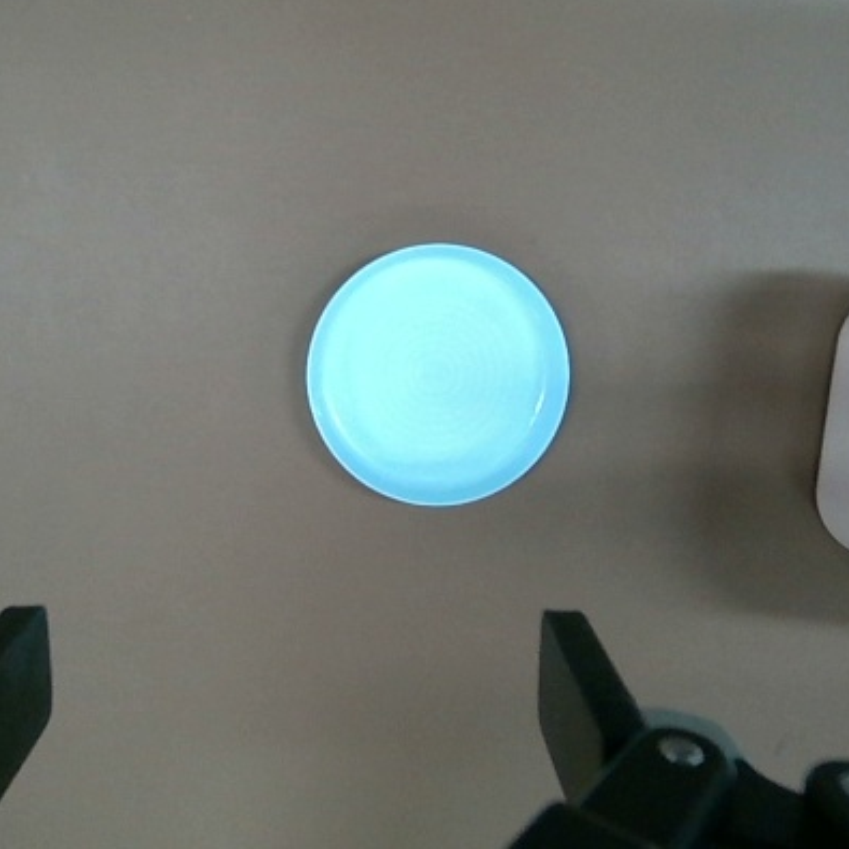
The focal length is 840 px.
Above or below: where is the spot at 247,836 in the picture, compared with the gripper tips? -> below
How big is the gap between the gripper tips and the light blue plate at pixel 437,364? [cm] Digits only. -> 45
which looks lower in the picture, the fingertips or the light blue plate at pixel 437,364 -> the fingertips
